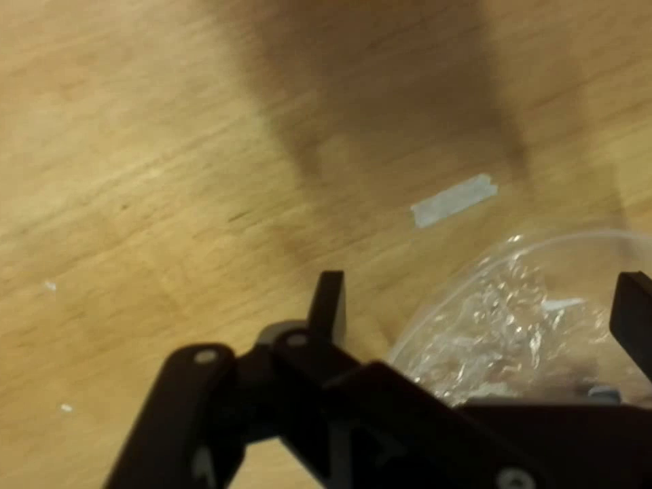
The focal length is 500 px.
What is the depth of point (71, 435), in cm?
26.4
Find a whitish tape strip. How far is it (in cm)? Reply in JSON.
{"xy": [453, 201], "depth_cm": 23.3}
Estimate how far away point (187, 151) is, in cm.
21.0
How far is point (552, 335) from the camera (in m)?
0.273
